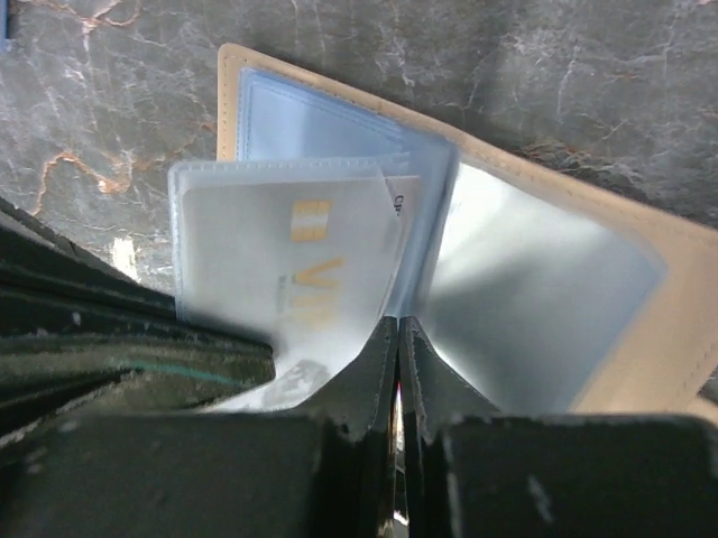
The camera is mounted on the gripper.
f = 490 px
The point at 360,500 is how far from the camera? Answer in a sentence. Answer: Along the camera's viewing axis, the point at 360,500 is 53 mm out.
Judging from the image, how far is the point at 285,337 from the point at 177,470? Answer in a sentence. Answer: The vector from the point at 285,337 to the point at 177,470 has a length of 105 mm.
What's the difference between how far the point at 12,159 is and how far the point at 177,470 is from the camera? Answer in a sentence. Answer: Taking the point at 177,470 as the reference, the point at 12,159 is farther away by 234 mm.
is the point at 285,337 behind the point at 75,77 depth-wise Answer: No.
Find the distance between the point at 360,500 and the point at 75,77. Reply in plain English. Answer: Straight-line distance, the point at 360,500 to the point at 75,77: 222 mm.
